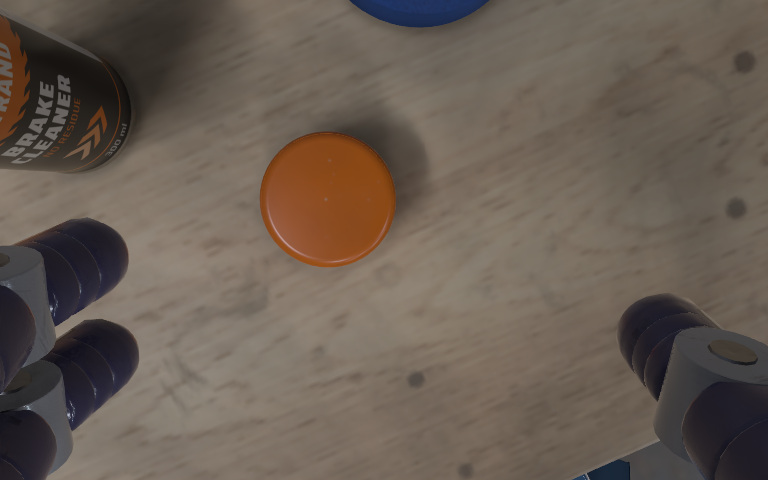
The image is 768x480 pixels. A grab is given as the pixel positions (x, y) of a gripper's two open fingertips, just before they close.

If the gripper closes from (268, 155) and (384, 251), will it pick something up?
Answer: Yes

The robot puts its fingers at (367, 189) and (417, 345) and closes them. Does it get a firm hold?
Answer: No

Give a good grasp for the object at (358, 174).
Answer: [[304, 117], [356, 277]]

